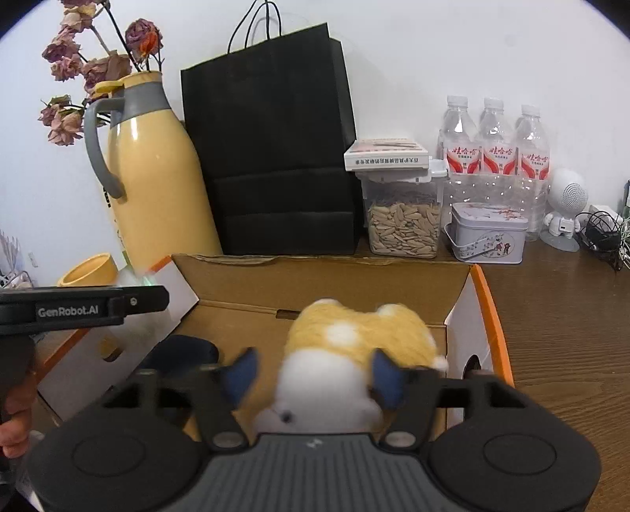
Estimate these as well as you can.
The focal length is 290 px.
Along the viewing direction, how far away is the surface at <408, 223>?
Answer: 0.361 m
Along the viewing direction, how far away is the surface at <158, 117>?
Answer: 0.284 m
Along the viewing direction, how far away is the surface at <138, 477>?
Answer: 0.038 m
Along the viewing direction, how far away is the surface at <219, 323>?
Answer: 0.311 m
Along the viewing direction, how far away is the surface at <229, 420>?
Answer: 0.062 m
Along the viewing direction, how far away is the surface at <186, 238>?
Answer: 0.345 m
